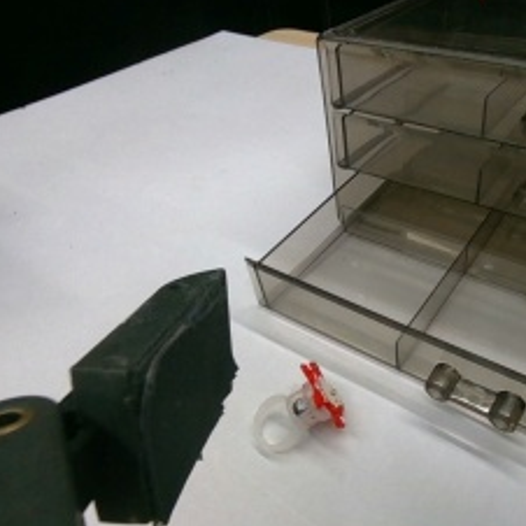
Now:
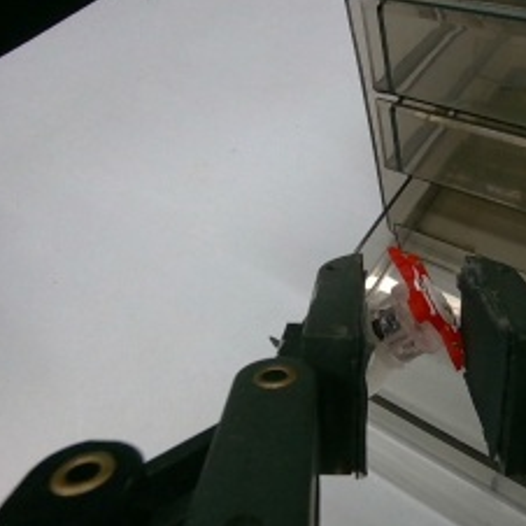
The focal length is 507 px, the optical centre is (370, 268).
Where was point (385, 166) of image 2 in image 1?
[337, 165]
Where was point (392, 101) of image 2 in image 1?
[344, 113]
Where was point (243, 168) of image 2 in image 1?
[231, 182]
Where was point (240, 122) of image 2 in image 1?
[232, 153]
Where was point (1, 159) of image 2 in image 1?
[31, 168]
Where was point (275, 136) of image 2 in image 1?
[258, 163]
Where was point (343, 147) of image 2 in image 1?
[310, 172]
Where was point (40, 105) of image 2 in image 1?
[67, 135]
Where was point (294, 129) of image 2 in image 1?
[273, 159]
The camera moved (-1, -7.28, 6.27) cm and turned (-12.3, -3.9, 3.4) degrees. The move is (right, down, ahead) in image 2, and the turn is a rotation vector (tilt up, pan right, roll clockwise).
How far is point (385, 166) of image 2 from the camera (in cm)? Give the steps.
Match in image 1: (337, 165)
Lens distortion: small
Corrected for the turn = (337, 165) rotated by (12.3, 3.9, -3.4) degrees = (361, 46)
Shift in y = 46 − 166 = -120 px
Pixels from centre = 46 − 268 = -222 px
Depth = (focal length × move down − pixels from centre × move ahead) / shift = (507 × (-7.28) − (-222) × 6.27) / (-120) = (-3690.96 − (-1391.94)) / (-120) = -2299.02 / (-120) = 19.2 cm
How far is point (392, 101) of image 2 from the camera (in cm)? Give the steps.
Match in image 1: (344, 113)
Lens distortion: small
Corrected for the turn = (344, 113) rotated by (12.3, 3.9, -3.4) degrees = (364, -15)
Shift in y = -15 − 101 = -116 px
Pixels from centre = -15 − 268 = -283 px
Depth = (focal length × move down − pixels from centre × move ahead) / shift = (507 × (-7.28) − (-283) × 6.27) / (-116) = (-3690.96 − (-1774.41)) / (-116) = -1916.55 / (-116) = 16.5 cm
